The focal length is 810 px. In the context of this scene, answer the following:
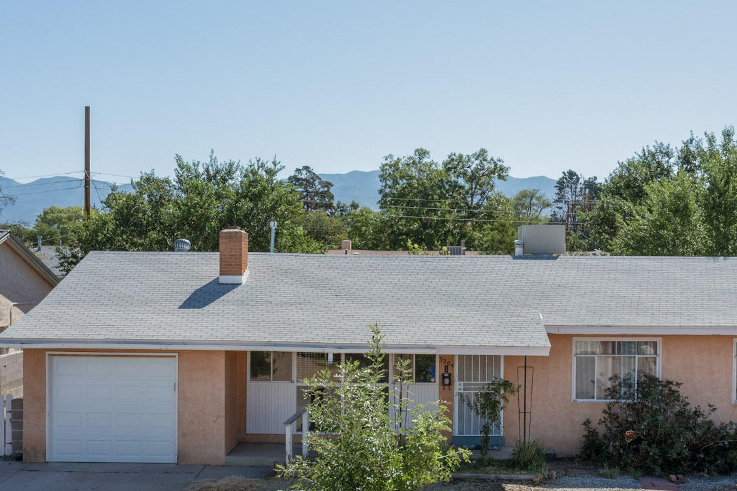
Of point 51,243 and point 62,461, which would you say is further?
point 51,243

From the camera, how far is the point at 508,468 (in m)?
13.2

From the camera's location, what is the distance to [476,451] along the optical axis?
550 inches

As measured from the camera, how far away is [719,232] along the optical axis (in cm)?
2995

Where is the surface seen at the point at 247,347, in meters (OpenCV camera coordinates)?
(-2.03, 1.74, 13.79)

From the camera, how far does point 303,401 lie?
619 inches

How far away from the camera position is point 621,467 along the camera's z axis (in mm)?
13622

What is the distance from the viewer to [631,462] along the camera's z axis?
1355 centimetres

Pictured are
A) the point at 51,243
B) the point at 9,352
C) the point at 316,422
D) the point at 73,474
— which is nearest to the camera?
the point at 316,422

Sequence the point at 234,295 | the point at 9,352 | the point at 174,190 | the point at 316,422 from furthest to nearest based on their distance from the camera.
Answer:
the point at 174,190 > the point at 9,352 > the point at 234,295 > the point at 316,422

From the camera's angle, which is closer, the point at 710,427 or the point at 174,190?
the point at 710,427

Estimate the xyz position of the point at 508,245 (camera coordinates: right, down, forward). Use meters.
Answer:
(10.30, -0.01, 58.99)

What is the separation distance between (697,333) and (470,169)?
51311 mm

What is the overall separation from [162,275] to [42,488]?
18.5 ft

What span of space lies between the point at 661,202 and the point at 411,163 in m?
34.2

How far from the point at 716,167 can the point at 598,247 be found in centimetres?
2392

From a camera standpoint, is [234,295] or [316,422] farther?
[234,295]

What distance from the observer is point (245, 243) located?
17278mm

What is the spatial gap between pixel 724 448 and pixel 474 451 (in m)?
4.45

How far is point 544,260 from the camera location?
1828cm

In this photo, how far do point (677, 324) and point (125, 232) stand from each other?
23320 millimetres

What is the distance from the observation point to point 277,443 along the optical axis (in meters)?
15.6

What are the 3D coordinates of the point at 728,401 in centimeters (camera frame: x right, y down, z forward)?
(661, 286, 1433)
